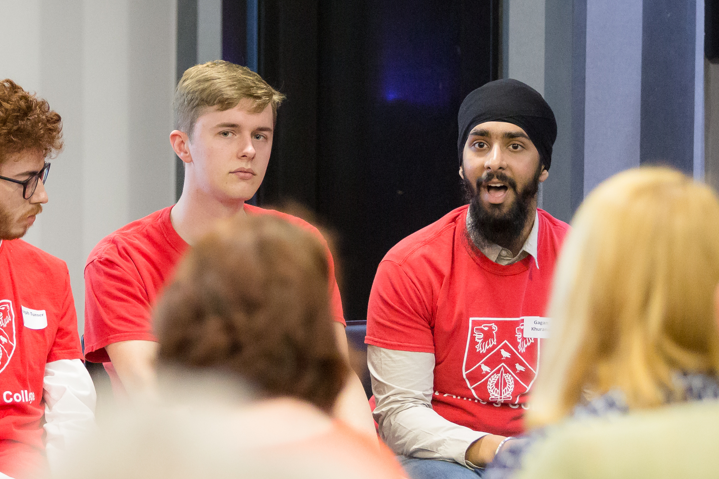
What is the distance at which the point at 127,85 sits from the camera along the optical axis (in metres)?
9.36

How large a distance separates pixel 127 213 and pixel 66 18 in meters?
0.82

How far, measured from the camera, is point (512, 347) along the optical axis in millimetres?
5418

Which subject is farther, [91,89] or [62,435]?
[91,89]

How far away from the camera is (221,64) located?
567 centimetres

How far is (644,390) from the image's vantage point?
2.44 metres

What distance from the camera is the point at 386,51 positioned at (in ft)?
26.8

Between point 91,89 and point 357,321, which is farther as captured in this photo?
point 91,89

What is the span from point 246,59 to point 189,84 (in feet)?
10.2

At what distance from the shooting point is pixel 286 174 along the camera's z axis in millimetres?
8525

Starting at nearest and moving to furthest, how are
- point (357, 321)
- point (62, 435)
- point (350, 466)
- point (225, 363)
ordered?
point (350, 466) → point (225, 363) → point (62, 435) → point (357, 321)

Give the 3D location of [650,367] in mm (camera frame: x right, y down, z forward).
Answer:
(302, 133, 2486)

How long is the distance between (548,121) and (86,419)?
1461 millimetres

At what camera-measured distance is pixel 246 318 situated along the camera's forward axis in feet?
8.05

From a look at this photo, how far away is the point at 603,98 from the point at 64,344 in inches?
85.2

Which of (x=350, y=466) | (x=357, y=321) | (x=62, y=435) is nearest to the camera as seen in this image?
(x=350, y=466)

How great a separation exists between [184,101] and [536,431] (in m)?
3.11

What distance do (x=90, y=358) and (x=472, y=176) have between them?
1.04 m

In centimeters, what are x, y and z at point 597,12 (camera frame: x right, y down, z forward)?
(67, -65, 681)

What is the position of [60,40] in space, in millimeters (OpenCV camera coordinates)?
(-1147, -764, 9116)

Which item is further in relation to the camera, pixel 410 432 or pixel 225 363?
pixel 410 432

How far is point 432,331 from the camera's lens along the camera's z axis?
215 inches

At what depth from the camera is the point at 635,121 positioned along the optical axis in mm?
6589
